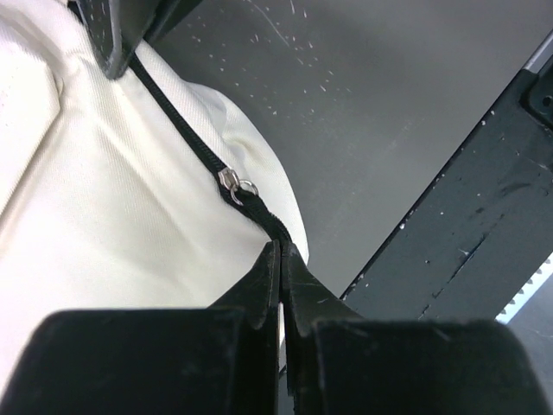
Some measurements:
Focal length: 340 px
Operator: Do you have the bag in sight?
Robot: Yes.
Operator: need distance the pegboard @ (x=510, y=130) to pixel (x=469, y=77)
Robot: The camera can't see the pegboard from here.
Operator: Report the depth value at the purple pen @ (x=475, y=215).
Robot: The camera can't see the purple pen from here.
